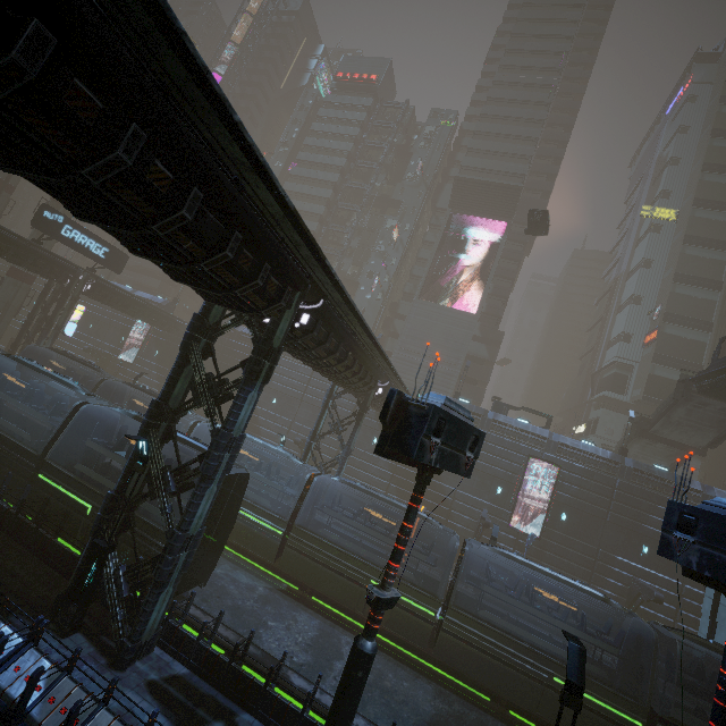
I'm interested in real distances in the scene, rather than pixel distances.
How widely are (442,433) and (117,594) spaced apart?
1029 cm

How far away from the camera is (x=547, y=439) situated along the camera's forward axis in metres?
33.3

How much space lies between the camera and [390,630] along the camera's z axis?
16984mm

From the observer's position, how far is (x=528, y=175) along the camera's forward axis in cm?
5491

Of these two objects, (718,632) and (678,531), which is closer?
(678,531)

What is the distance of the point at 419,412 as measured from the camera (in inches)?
311

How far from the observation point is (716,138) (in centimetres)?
5303

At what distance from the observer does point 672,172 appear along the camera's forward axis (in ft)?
183

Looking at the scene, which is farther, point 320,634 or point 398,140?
point 398,140

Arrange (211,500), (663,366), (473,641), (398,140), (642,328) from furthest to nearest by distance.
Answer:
(398,140)
(642,328)
(663,366)
(473,641)
(211,500)

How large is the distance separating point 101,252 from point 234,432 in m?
30.7

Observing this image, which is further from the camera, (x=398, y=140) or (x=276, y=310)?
(x=398, y=140)

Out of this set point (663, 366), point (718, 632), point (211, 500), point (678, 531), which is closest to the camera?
point (678, 531)

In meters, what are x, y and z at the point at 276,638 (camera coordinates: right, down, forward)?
(-3.60, 11.40, 15.04)

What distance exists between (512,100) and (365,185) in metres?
23.8

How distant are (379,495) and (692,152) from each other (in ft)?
241

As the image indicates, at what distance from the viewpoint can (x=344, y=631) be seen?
17391 mm

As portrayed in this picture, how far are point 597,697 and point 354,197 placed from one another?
6360 centimetres

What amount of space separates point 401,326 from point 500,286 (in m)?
15.2

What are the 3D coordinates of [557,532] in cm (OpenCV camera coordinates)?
(1661, 1448, 3100)

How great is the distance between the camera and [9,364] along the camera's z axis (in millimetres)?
20125

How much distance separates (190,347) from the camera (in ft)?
38.3

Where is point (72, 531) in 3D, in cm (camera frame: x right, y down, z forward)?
(-1155, 669, 1441)
